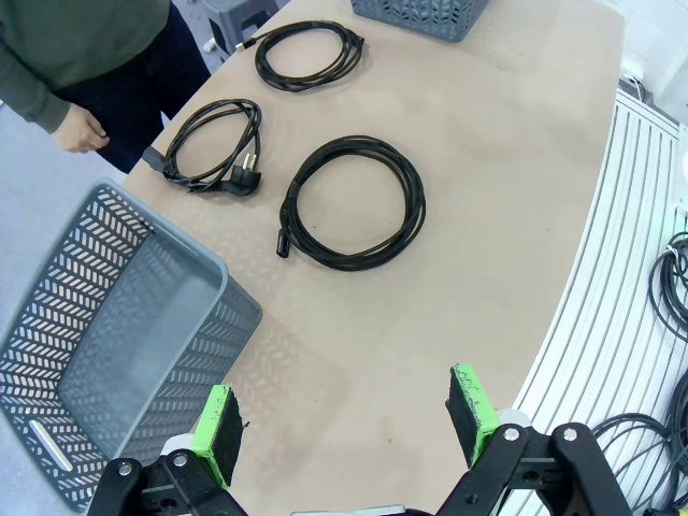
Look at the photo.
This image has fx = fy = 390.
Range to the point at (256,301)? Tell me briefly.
The point at (256,301) appears at a camera distance of 15.7 in.
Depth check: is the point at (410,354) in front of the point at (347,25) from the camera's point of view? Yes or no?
yes
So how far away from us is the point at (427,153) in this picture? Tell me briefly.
The distance between the lens and the point at (427,153) is 18.3 in.
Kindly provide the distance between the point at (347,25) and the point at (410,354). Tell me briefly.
Going straight from the point at (347,25) to the point at (410,354) covers 20.7 in.
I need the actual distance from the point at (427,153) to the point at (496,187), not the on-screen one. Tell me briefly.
Measured point to point, the point at (427,153) and the point at (496,187) are 3.8 in apart.
